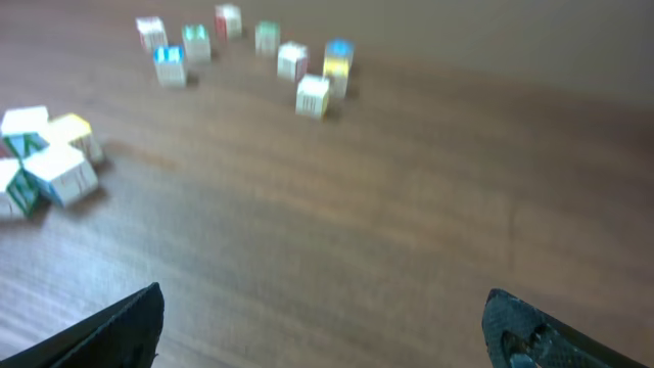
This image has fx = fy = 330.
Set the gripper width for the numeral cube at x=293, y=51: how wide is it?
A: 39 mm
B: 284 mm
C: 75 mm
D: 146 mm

A

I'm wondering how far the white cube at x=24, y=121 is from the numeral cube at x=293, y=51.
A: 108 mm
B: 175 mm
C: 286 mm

C

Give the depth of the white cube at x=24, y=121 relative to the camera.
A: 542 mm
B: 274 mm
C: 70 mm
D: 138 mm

B

